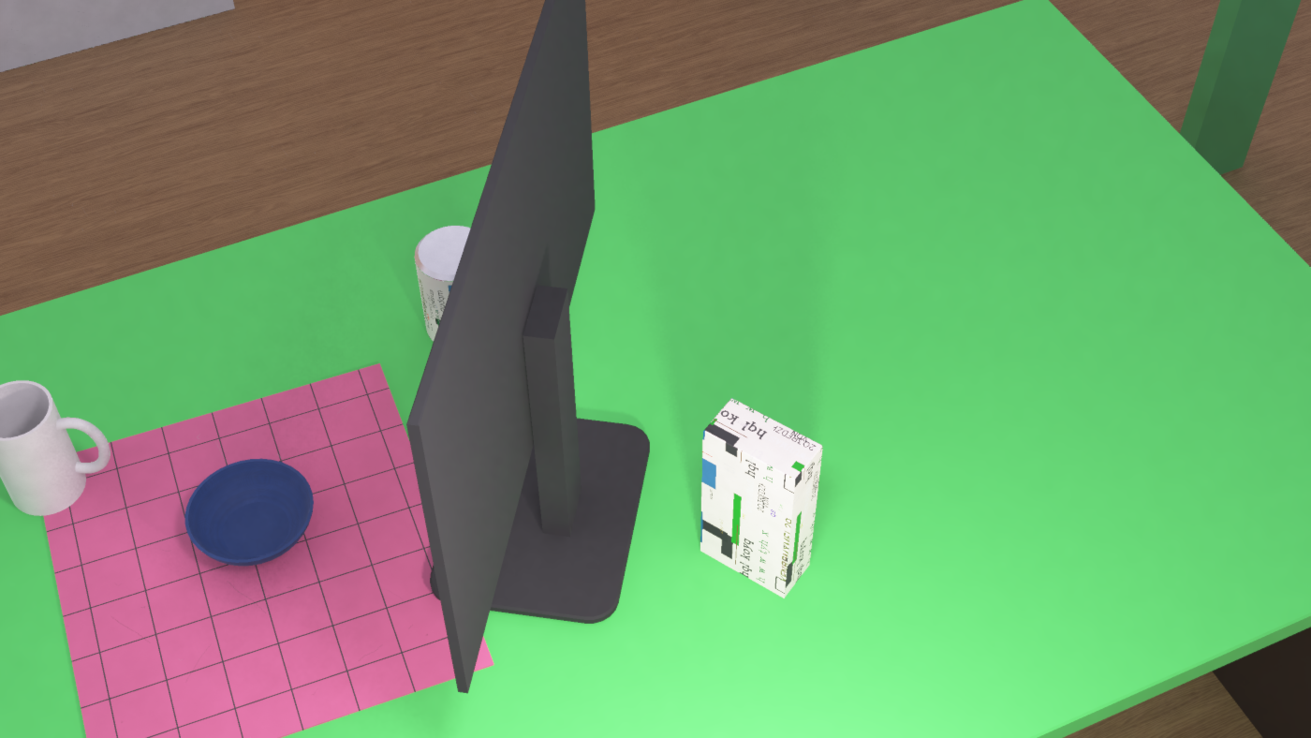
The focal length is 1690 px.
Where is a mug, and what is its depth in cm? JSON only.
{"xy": [43, 451], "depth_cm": 149.6}
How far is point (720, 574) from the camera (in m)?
1.509
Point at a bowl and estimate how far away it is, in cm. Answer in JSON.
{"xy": [249, 511], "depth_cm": 154.9}
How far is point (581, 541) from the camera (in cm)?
151.8
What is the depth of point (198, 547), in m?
1.487
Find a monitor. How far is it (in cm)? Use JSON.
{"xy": [524, 381], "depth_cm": 135.7}
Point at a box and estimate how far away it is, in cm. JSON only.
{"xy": [758, 496], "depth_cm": 140.6}
